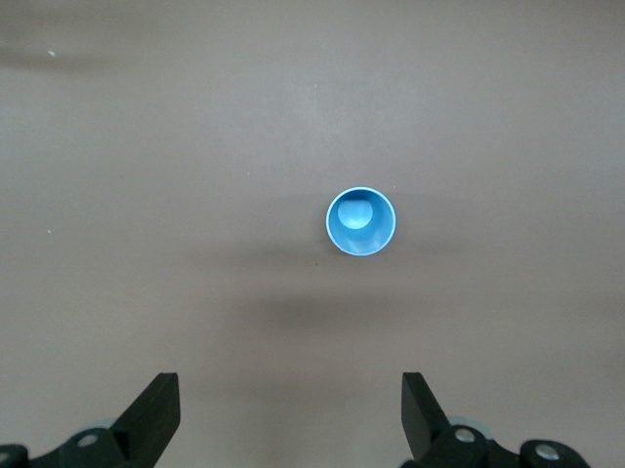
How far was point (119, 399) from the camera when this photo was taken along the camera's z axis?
60.0 cm

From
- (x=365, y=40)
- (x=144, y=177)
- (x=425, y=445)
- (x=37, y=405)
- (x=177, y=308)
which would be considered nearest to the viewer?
(x=425, y=445)

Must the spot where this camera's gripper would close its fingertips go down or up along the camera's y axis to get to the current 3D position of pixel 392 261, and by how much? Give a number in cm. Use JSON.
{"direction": "up", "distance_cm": 2.8}

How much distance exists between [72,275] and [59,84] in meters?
0.27

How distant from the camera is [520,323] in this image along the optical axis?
1.827 feet

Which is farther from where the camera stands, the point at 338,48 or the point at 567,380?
the point at 567,380

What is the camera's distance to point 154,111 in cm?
51.4

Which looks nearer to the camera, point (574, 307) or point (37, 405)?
point (574, 307)

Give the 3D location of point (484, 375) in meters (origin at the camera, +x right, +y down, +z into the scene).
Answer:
(0.259, 0.211, 0.574)

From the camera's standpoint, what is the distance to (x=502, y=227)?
1.741 feet

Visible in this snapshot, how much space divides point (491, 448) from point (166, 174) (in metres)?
0.52

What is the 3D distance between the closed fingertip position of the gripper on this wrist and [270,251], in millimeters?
390

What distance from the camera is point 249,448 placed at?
0.61 metres

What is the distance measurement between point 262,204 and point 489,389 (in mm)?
446

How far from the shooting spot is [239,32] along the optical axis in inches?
19.36

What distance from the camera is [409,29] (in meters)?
0.48

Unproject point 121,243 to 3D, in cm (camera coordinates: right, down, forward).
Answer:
(-28.4, 0.7, 55.1)

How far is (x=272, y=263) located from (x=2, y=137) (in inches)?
16.45

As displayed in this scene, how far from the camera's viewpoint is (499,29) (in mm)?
482

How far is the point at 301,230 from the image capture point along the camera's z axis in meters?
0.54

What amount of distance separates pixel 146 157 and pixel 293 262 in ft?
0.83

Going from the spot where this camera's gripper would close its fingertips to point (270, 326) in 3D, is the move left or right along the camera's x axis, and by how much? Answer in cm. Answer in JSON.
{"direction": "left", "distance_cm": 5.8}

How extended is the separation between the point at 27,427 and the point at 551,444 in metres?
0.78

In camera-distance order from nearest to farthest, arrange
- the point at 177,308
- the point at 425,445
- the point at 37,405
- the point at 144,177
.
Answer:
the point at 425,445, the point at 144,177, the point at 177,308, the point at 37,405

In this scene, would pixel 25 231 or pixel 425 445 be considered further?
pixel 25 231

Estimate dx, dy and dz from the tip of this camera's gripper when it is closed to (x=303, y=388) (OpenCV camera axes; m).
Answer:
(-0.009, 0.172, 0.423)

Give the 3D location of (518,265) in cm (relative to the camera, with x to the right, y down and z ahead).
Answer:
(29.1, 4.0, 54.1)
